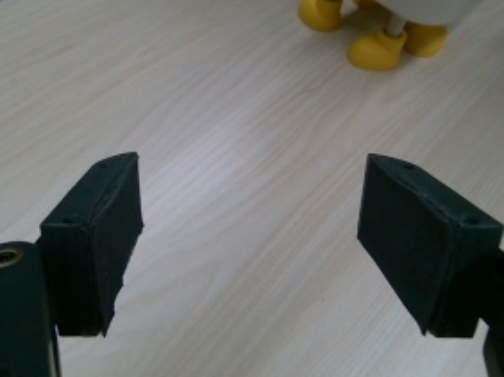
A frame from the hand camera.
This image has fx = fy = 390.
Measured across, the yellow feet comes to 4 centimetres.
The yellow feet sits 34 centimetres from the camera.
